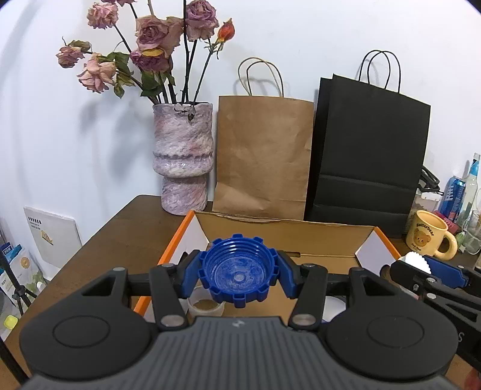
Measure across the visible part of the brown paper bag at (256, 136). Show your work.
Physical size ~ 20.4 cm
Edges: (217, 133), (311, 141)
Apparent size = sqrt((311 - 217)**2 + (141 - 133)**2) = 94 px
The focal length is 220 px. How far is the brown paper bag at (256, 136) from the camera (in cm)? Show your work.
Distance = focal length * physical size / apparent size = 220 * 20.4 / 94 = 47.7 cm
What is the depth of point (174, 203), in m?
0.474
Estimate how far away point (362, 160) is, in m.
0.396
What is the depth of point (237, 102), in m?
0.445
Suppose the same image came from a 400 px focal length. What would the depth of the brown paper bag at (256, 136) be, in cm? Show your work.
Distance = focal length * physical size / apparent size = 400 * 20.4 / 94 = 86.8 cm
